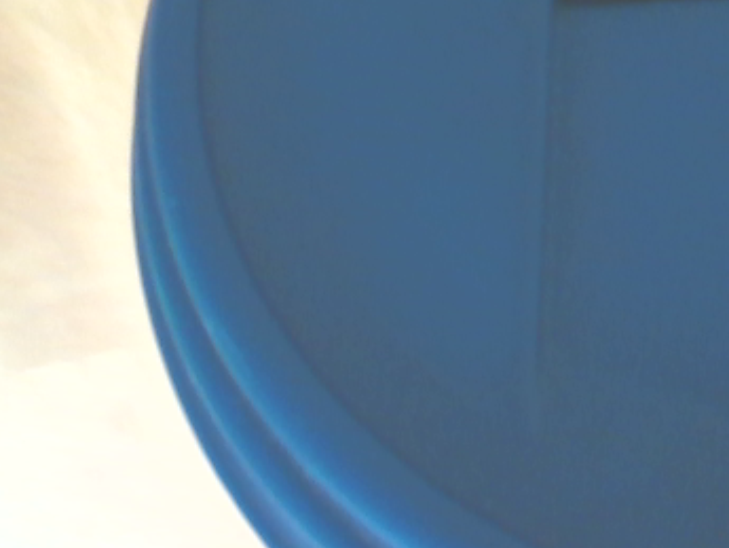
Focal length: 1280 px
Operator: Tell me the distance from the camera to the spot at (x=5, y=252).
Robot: Maybe 44.0 cm.
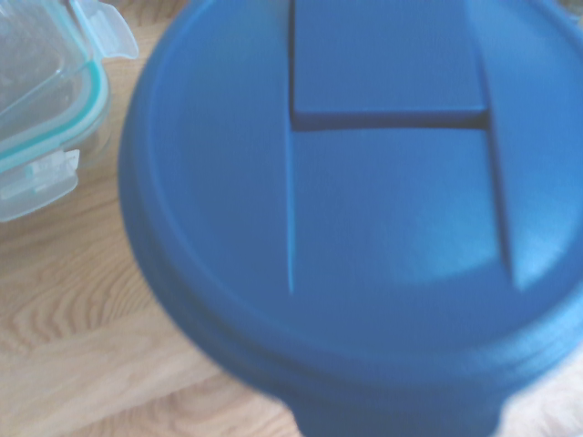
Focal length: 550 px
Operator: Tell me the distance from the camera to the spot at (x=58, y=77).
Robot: Maybe 31.5 cm.
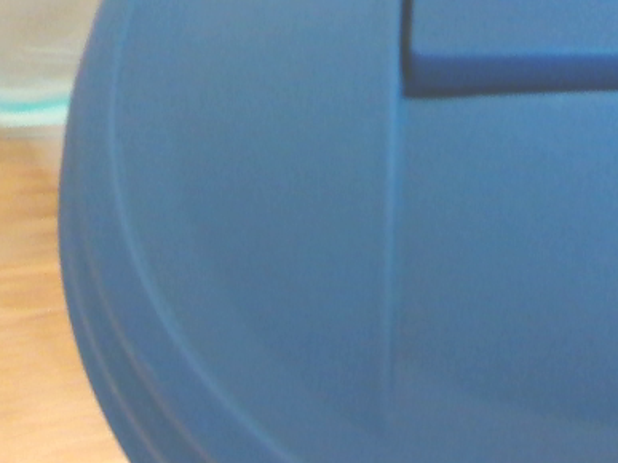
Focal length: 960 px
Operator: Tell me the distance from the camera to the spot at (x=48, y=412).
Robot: Maybe 38.3 cm.
